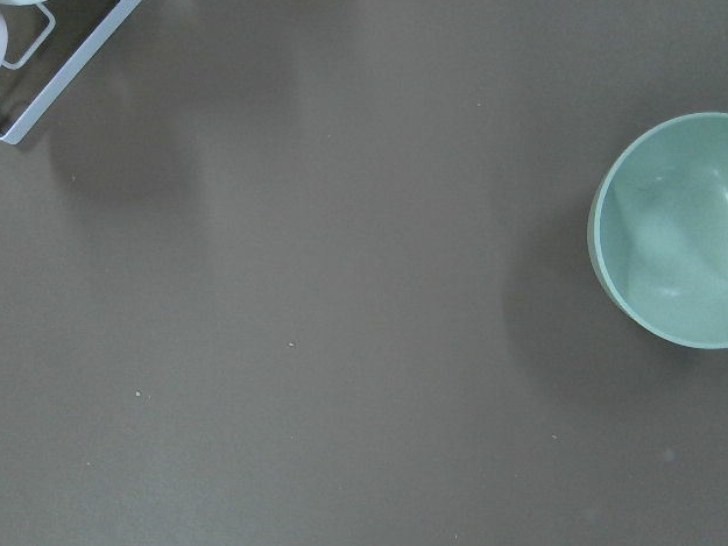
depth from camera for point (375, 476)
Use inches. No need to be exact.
14

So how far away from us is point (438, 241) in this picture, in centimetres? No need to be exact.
37

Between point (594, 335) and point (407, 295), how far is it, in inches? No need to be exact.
5

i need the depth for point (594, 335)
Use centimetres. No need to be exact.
37

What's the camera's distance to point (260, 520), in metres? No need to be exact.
0.37

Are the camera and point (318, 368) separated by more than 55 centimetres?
no

